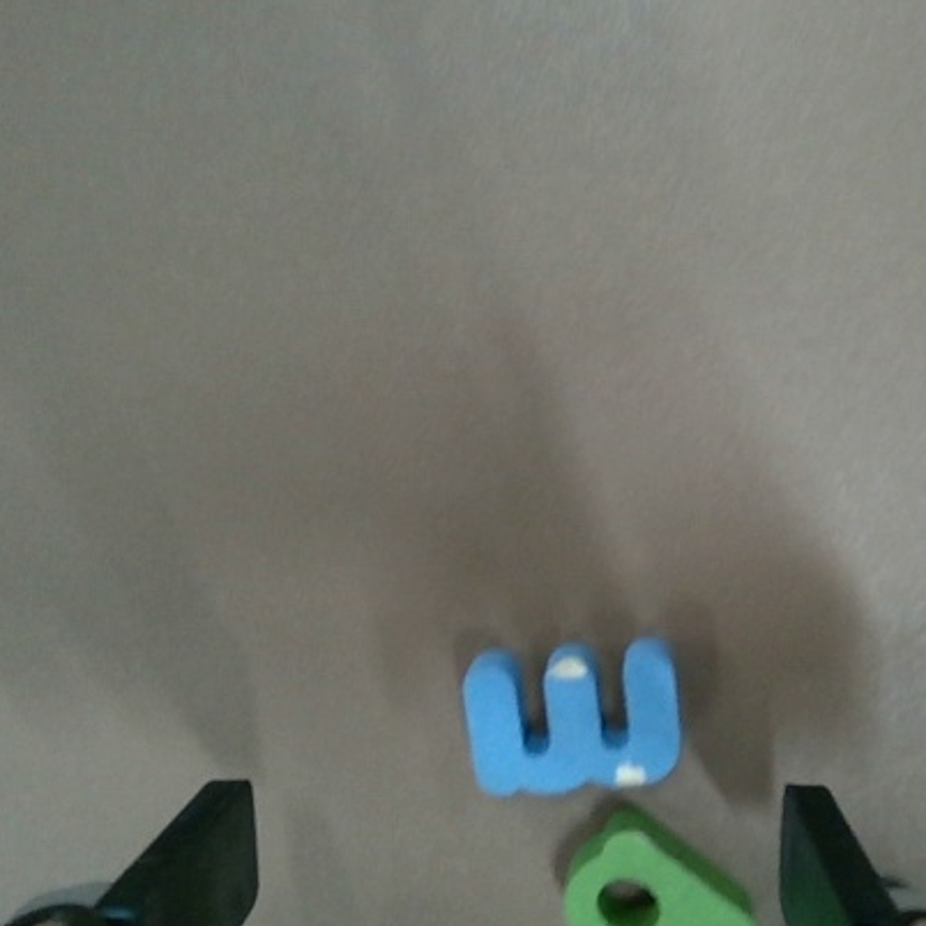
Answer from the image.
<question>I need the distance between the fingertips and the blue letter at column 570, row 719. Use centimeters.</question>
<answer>2.9</answer>
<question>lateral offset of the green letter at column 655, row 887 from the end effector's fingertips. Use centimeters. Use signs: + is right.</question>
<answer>2.5</answer>
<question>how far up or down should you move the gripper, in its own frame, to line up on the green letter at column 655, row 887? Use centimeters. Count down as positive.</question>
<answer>0.6</answer>
